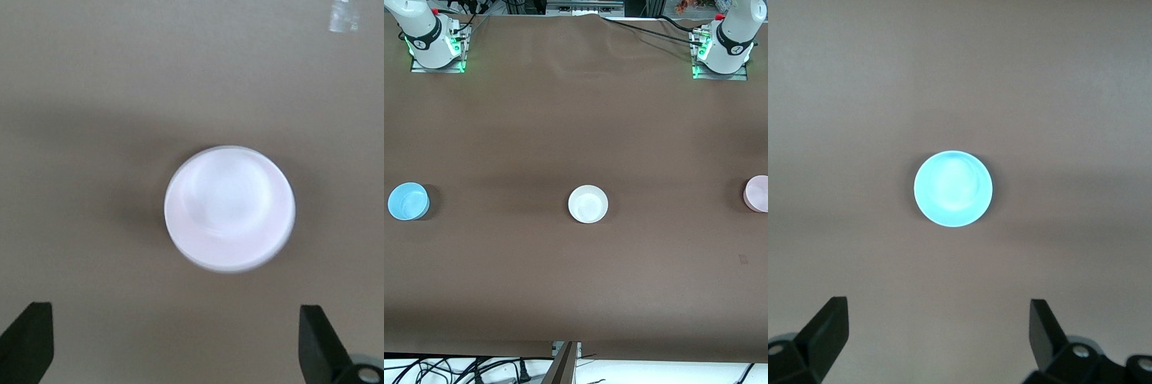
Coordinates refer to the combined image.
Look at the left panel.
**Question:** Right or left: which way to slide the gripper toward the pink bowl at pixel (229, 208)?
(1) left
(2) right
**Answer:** 2

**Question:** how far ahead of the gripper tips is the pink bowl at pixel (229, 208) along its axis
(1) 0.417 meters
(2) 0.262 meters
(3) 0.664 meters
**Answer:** 2

